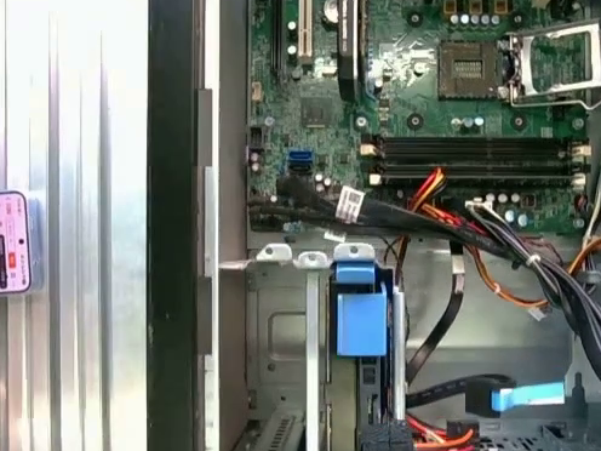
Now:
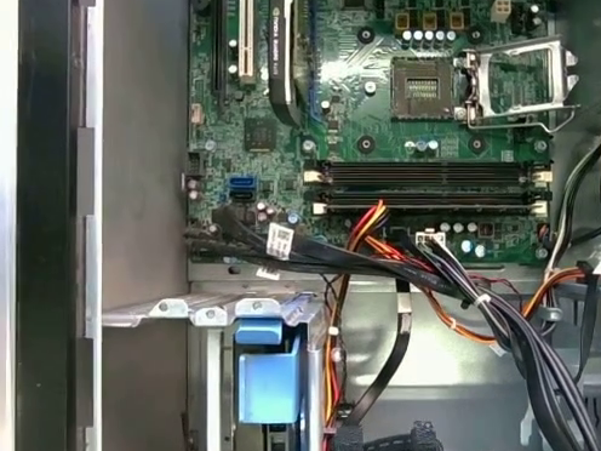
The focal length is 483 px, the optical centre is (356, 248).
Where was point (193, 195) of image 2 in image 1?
[255, 168]
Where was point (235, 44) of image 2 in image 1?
[294, 26]
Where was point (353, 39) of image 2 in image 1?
[402, 23]
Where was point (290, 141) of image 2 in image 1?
[344, 118]
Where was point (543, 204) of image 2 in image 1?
[582, 175]
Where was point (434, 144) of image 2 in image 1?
[479, 121]
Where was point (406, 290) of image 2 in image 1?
[460, 252]
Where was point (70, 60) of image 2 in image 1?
[194, 29]
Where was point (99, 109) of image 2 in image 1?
[216, 74]
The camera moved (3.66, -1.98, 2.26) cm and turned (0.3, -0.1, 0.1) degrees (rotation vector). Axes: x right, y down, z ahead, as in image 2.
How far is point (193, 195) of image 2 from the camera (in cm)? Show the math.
In image 1: (255, 168)
Lens distortion: small
Without the rotation = (255, 168) rotated by (-0.3, 0.1, -0.1) degrees = (256, 171)
Shift in x = 256 - 193 = 63 px
Pixels from centre = 256 - 356 = -100 px
Depth = (focal length * move right - pixels from centre * move ahead) / shift = (483 * 3.66 - (-100) * 2.26) / 63 = (1767.78 - (-226)) / 63 = 1993.78 / 63 = 31.6 cm
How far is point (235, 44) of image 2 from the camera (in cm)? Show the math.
In image 1: (294, 26)
Lens distortion: small
Without the rotation = (294, 26) rotated by (-0.3, 0.1, -0.1) degrees = (295, 29)
Shift in x = 295 - 235 = 60 px
Pixels from centre = 295 - 356 = -61 px
Depth = (focal length * move right - pixels from centre * move ahead) / shift = (483 * 3.66 - (-61) * 2.26) / 60 = (1767.78 - (-137.86)) / 60 = 1905.64 / 60 = 31.8 cm
